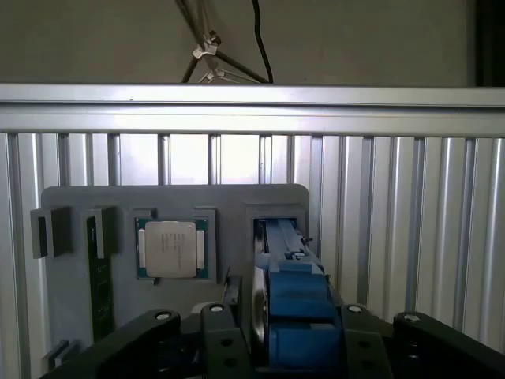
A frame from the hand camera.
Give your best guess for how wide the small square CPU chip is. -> 1.5 inches
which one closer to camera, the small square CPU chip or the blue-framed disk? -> the blue-framed disk
